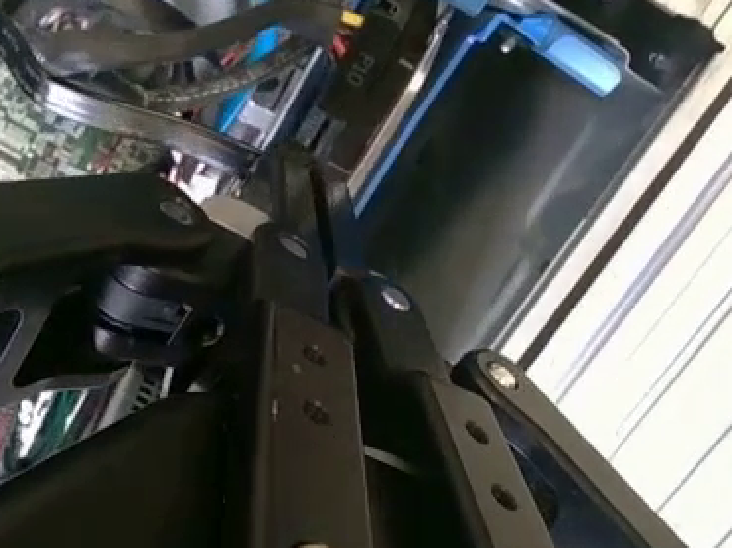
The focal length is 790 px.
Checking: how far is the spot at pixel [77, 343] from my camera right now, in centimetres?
10.9
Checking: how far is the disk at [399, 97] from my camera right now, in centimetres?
17.4
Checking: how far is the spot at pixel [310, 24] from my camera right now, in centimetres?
15.9
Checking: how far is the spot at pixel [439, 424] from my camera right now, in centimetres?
9.6
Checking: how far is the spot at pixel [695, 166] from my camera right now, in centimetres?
34.5
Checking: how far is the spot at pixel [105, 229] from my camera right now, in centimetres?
10.1
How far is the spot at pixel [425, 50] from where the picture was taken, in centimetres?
17.1
